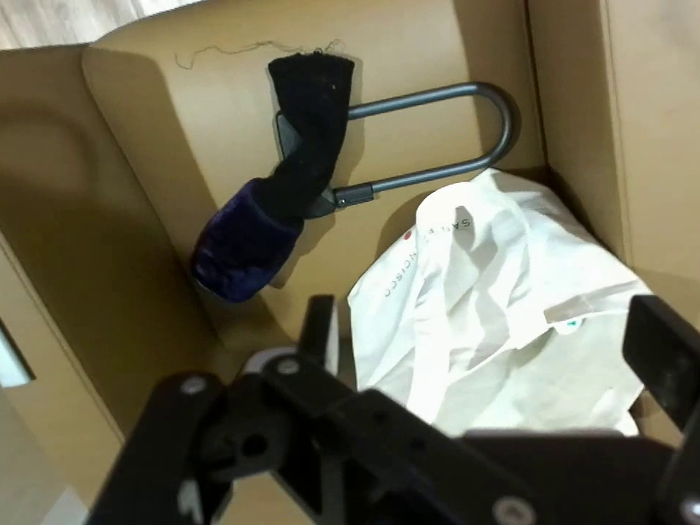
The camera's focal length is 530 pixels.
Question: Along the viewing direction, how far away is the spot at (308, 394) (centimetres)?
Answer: About 10.7 cm

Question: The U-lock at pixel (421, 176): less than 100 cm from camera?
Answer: Yes

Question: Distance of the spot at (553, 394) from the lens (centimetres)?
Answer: About 57.8 cm

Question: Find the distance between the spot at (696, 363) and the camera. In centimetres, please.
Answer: About 12.1 cm

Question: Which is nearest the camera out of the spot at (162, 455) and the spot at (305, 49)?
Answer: The spot at (162, 455)

